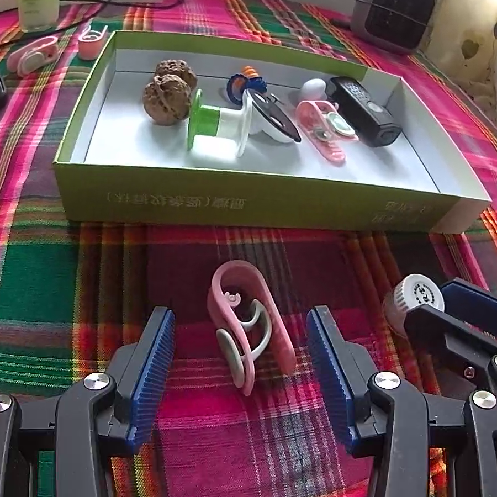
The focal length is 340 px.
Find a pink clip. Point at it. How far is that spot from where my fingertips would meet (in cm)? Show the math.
Where the fingertips would meet: at (239, 316), depth ≈ 13.1 cm
Pink clip: at (238, 275), depth ≈ 13.2 cm
Forward = object depth - fingertip depth = 13.2 - 13.1 = 0.1 cm
Right of the fingertips ≈ 0.0 cm
Down from the fingertips ≈ -1.6 cm
Straight-line distance = √(forward² + right² + down²) = √(0.1² + 0.0² + (-1.6)²) = 1.6 cm
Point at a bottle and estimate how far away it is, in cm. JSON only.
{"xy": [45, 16], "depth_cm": 25.9}
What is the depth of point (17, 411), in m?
0.06
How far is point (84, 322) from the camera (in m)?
0.12
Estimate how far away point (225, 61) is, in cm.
23.4
